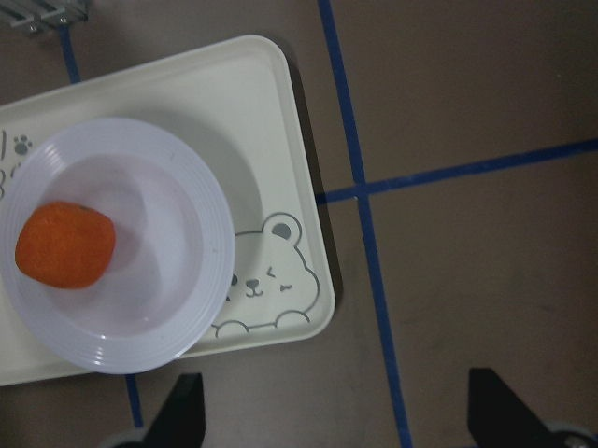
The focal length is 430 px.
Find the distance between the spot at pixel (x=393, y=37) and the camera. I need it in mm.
360 millimetres
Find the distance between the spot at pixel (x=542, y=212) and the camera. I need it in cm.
34.8 centimetres
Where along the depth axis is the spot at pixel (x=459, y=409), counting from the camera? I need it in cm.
36.6 centimetres
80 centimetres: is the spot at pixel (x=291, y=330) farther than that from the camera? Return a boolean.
false
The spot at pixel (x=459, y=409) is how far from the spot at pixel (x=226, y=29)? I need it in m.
0.384 metres
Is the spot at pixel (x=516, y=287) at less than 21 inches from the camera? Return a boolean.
true
